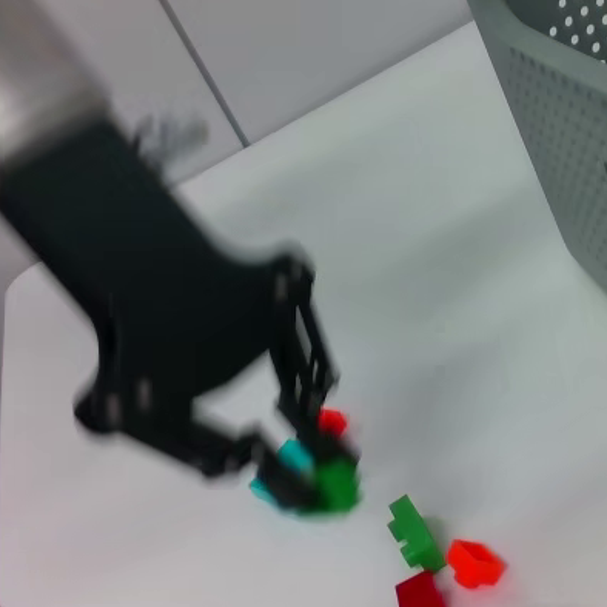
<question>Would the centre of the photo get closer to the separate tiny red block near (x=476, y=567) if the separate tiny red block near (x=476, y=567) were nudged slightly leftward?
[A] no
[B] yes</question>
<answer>[B] yes</answer>
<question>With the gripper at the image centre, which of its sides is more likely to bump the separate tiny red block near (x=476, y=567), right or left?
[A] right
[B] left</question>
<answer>[A] right</answer>
